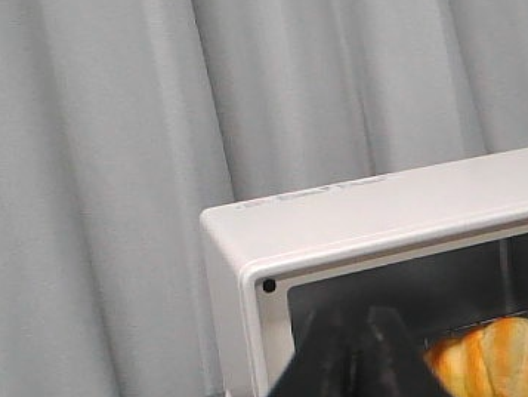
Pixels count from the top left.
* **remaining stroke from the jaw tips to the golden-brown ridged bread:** 27.9 centimetres.
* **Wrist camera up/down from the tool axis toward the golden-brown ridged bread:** Down.
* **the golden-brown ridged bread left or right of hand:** Right.
